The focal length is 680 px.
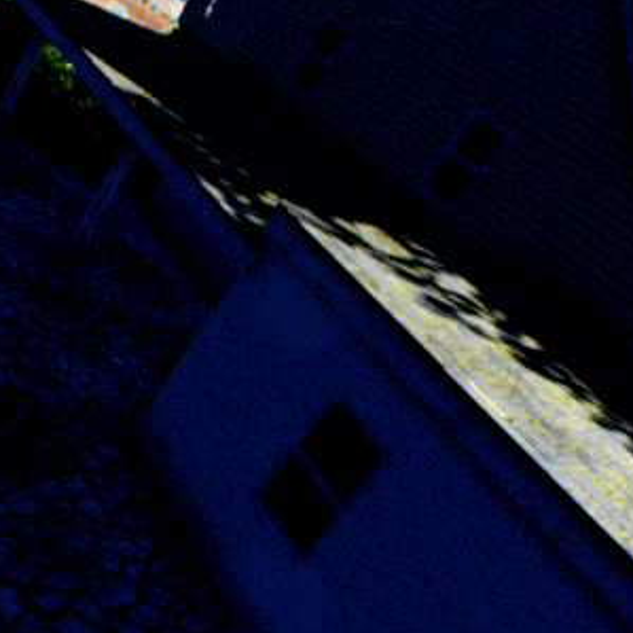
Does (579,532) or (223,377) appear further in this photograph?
(223,377)

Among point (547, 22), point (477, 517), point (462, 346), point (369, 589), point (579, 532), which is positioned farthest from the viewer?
point (547, 22)

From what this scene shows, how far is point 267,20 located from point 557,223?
9.50m

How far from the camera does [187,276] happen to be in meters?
15.7

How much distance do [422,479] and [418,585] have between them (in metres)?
0.91

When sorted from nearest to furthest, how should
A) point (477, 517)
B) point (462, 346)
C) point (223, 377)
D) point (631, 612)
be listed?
point (631, 612) < point (477, 517) < point (462, 346) < point (223, 377)

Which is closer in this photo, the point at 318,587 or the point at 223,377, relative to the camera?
the point at 318,587

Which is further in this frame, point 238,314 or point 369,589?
point 238,314

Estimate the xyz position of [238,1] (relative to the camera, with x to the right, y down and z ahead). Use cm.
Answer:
(-489, -1850, 4495)

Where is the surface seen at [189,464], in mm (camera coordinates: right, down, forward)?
(-1502, 1771, 7730)

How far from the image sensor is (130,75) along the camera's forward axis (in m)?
11.6

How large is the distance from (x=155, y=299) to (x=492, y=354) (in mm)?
8001

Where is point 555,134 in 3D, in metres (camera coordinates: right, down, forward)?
(3.80, -2.78, 11.74)

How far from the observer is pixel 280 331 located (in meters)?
7.39

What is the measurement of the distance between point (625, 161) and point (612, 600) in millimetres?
7953

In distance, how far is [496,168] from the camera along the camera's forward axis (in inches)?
482

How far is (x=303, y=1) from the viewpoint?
16660mm

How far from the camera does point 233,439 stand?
7387 mm

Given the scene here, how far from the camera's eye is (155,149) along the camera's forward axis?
9.68m

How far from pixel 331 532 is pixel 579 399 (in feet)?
9.47

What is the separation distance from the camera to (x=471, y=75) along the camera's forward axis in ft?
43.1

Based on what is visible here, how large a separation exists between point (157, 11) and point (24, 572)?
36510 millimetres

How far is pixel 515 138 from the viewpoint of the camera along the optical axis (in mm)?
12186
